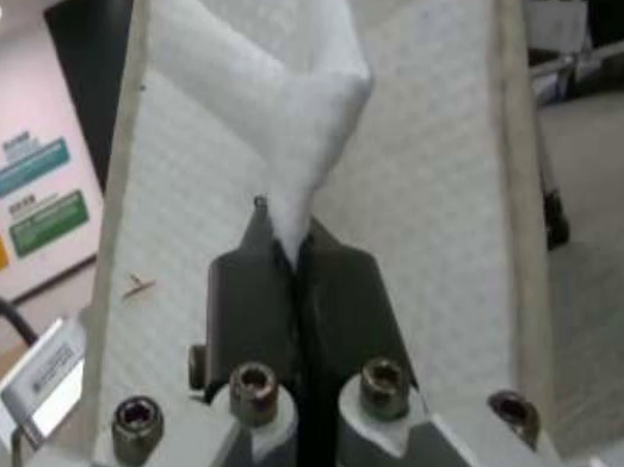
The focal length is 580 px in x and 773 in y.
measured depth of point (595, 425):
0.86 m
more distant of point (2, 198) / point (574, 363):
point (2, 198)
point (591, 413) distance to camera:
0.88 m
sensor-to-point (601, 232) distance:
1.37 m
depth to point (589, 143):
1.96 m
